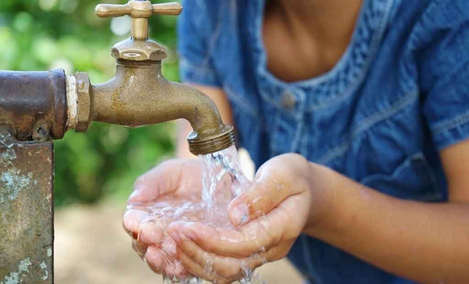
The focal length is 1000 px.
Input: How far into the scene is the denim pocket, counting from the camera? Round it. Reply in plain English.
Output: 93 cm from the camera.
